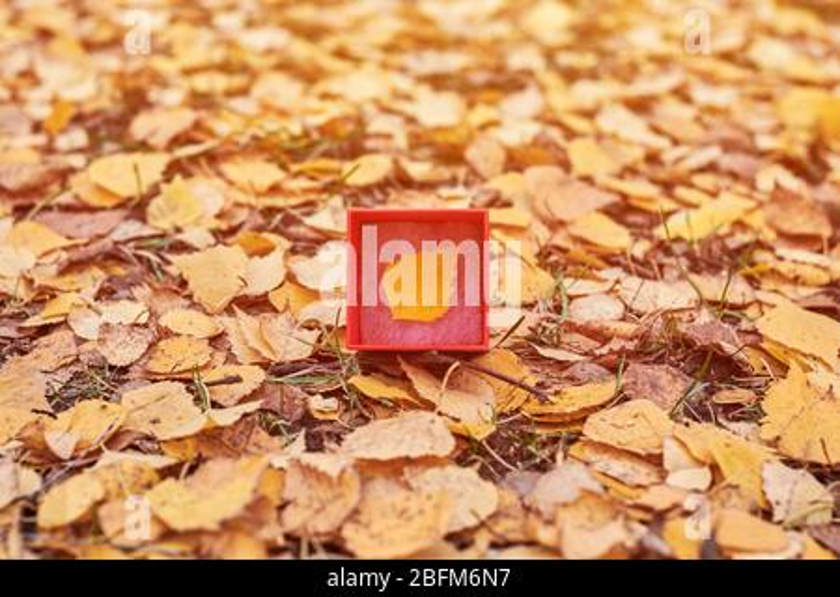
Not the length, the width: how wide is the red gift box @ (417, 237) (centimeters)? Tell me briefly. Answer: Somewhere near 8.3 cm.
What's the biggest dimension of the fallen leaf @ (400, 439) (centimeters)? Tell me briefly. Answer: About 6.0 cm.
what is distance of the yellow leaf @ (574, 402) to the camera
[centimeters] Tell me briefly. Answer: It's about 96.9 cm away.
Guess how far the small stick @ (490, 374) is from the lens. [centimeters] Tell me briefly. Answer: 98.3 cm, roughly.
